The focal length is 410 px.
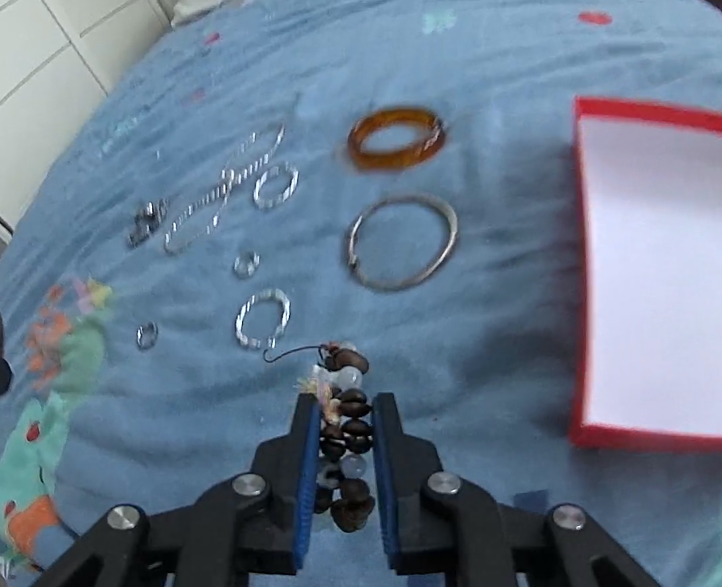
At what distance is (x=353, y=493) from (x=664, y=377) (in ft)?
0.52

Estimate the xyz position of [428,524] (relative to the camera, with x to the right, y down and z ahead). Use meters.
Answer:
(0.013, 0.044, 0.069)

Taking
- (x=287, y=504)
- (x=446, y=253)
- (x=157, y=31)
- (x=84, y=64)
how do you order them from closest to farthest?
(x=287, y=504)
(x=446, y=253)
(x=84, y=64)
(x=157, y=31)

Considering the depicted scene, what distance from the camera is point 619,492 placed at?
0.13 m

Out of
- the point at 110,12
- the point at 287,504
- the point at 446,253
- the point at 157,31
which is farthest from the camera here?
the point at 157,31

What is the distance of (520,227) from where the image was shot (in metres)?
0.22

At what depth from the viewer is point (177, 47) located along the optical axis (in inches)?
33.28

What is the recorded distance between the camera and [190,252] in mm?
310

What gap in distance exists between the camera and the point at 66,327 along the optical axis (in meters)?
0.33

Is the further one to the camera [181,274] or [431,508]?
[181,274]

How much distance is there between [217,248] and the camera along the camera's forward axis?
0.30 meters

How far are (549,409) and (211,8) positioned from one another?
1.44 meters

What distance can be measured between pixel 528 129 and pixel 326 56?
30.0 centimetres

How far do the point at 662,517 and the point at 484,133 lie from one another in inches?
10.24

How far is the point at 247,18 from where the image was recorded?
0.75 metres

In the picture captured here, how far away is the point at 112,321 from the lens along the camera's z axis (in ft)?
0.99

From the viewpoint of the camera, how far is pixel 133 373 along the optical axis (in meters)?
0.26

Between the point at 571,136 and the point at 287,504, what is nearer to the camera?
the point at 287,504

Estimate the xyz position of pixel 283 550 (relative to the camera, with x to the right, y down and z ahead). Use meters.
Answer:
(-0.013, 0.044, 0.060)

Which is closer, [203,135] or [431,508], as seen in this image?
[431,508]

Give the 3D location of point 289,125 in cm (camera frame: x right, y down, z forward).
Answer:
(-6.5, -15.7, 35.8)

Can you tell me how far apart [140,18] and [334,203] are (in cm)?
190.8

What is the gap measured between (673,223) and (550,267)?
0.09m
